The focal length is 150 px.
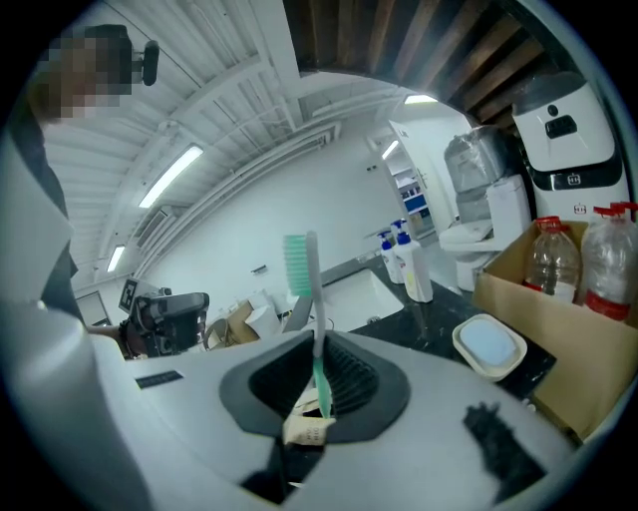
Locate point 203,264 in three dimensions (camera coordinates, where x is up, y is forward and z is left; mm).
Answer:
(-203, 2655, 2401)

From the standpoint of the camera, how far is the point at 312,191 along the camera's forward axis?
2.403 metres

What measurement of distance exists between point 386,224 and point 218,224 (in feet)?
10.120

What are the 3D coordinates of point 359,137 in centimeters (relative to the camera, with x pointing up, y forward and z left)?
(211.2, 223.7, -70.8)

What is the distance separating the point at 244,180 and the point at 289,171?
2.613ft

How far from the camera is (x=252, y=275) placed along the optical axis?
2.651 m

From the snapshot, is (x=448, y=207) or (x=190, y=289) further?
(x=190, y=289)

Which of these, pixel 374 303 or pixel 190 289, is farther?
pixel 190 289

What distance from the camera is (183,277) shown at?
8.922 ft

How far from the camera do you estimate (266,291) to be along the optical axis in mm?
2642

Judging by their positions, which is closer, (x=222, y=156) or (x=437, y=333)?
(x=437, y=333)

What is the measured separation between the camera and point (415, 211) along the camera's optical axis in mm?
4339

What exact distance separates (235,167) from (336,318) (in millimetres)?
2805

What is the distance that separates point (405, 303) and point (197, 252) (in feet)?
11.732

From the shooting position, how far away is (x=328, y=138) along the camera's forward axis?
6.931 ft

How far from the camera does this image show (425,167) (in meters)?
2.020

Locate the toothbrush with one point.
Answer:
[318,306]

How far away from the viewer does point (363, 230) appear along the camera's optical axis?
2.481 metres
